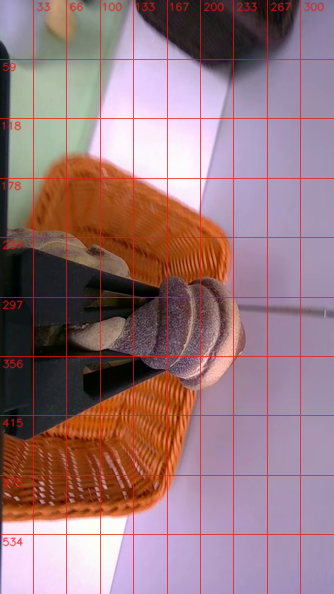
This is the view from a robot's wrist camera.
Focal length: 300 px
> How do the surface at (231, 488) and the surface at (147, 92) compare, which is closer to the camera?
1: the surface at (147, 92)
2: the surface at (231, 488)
2
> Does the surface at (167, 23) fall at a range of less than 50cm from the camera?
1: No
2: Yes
2
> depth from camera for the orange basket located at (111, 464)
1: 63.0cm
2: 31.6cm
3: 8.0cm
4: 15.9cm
2
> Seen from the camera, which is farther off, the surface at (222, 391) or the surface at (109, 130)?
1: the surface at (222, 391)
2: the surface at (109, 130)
2
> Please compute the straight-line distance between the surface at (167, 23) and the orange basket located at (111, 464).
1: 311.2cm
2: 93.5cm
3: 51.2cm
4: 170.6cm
3
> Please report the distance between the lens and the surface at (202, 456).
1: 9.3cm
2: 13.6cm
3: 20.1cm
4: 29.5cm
4
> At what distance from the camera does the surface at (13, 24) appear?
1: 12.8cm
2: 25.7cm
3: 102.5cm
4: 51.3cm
2
